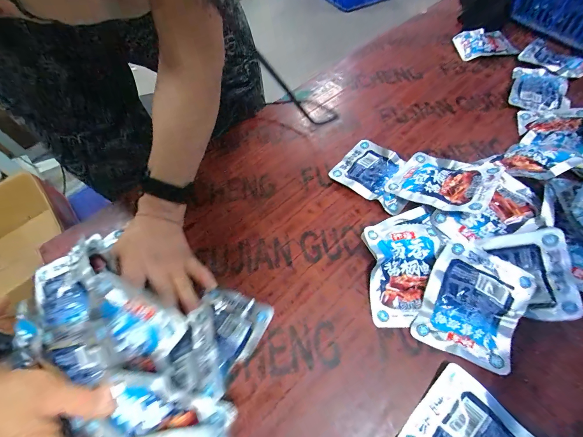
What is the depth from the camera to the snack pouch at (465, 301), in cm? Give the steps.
Edges: (429, 276), (523, 315)
Physical span across the line of sight ~ 11.3 cm
Span in the image = sqrt((523 - 429)**2 + (315 - 276)**2) = 102 px
Focal length ~ 270 px
Depth = focal length * physical span / span in the image = 270 * 11.3 / 102 = 29.9 cm
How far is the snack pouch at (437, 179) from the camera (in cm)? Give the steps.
Edges: (392, 177), (494, 192)
Physical span across the line of sight ~ 14.9 cm
Span in the image = sqrt((494 - 392)**2 + (192 - 177)**2) = 103 px
Depth = focal length * physical span / span in the image = 270 * 14.9 / 103 = 39.1 cm
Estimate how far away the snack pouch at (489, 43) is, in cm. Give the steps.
Edges: (452, 39), (519, 51)
Physical span across the line of sight ~ 17.3 cm
Span in the image = sqrt((519 - 452)**2 + (51 - 39)**2) = 68 px
Depth = focal length * physical span / span in the image = 270 * 17.3 / 68 = 68.7 cm
